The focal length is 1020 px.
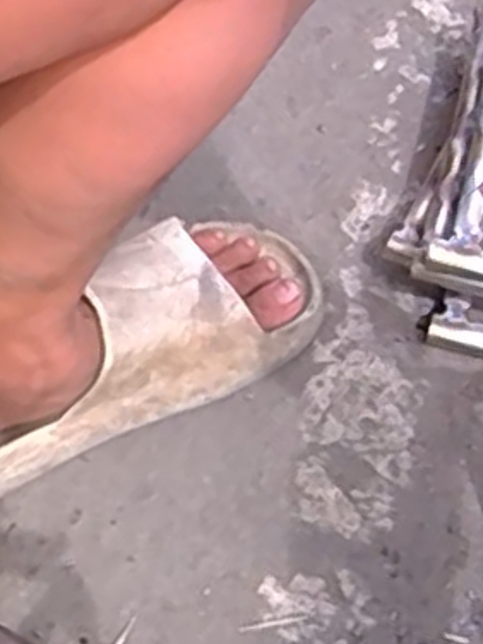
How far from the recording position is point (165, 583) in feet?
2.112

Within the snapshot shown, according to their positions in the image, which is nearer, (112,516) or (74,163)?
(74,163)

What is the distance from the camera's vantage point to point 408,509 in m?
0.652

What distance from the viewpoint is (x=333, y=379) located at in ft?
2.291

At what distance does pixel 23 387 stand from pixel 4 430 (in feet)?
0.265

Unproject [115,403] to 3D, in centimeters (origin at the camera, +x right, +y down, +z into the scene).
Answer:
(-7.9, 5.2, 66.2)

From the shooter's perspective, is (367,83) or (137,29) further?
(367,83)

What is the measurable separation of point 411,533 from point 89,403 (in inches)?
8.57

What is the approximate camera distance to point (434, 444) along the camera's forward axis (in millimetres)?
673

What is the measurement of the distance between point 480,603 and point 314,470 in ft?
0.442

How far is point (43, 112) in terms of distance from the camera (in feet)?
1.342

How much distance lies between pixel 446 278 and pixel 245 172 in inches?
7.79

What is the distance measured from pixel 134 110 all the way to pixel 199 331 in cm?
27.9

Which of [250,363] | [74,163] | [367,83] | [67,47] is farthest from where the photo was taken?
[367,83]

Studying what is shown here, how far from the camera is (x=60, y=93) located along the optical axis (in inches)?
15.58

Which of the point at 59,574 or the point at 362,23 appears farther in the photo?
the point at 362,23

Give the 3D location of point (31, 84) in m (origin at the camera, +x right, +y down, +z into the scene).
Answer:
(-0.079, -0.091, 0.403)

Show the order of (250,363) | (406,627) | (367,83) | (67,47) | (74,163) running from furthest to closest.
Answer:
(367,83)
(250,363)
(406,627)
(74,163)
(67,47)

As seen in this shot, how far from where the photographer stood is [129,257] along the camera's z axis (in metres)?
0.673

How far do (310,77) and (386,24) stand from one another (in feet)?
0.285

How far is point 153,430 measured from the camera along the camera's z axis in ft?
2.262

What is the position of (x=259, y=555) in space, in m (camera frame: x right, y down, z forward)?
(0.012, 0.147, 0.644)

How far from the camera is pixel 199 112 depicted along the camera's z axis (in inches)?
15.52
